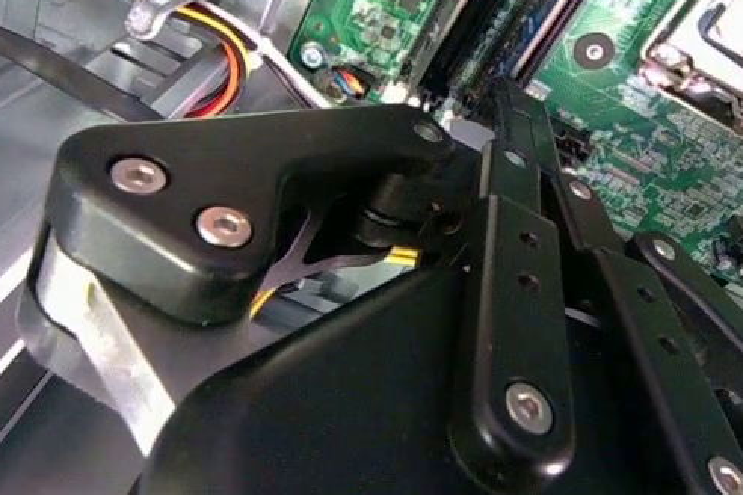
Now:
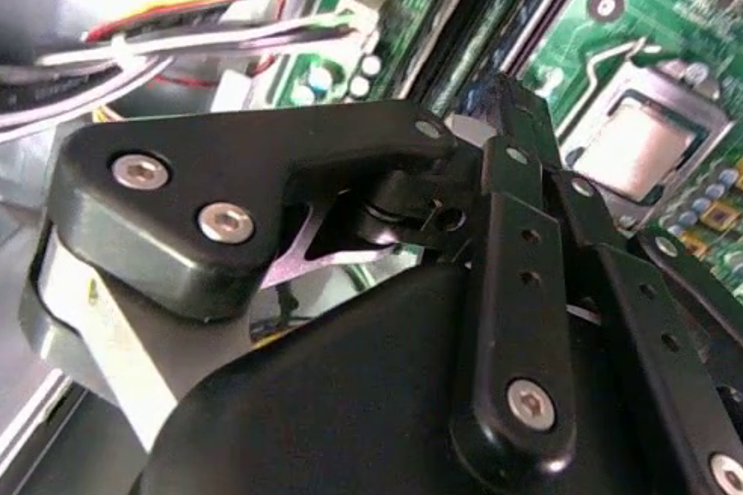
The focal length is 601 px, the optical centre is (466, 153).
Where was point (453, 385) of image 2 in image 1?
on the gripper
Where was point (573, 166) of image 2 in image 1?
[707, 34]
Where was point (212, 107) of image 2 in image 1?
out of view
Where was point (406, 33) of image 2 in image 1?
out of view
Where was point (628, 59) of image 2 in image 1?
out of view
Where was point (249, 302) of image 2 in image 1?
on the gripper
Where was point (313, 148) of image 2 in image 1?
on the gripper
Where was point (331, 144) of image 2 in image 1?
on the gripper
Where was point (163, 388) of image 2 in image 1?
on the gripper
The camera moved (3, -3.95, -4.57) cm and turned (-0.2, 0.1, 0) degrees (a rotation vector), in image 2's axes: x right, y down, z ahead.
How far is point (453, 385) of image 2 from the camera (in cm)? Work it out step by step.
In image 1: it moves with the camera, so can't triangulate
Depth by eye ≈ 6.9 cm
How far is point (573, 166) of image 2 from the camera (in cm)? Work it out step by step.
In image 1: (707, 34)
Lens distortion: small
Without the rotation = (707, 34) rotated by (0.2, -0.1, 0) degrees = (706, 32)
Parallax in y = 32 − 166 = -134 px
Pixels from centre = 32 − 153 = -121 px
Depth = (focal length × move down − pixels from centre × move ahead) ÷ parallax = (601 × (-3.95) − (-121) × (-4.57)) ÷ (-134) = (-2373.95 − 552.97) ÷ (-134) = -2926.92 ÷ (-134) = 21.8 cm
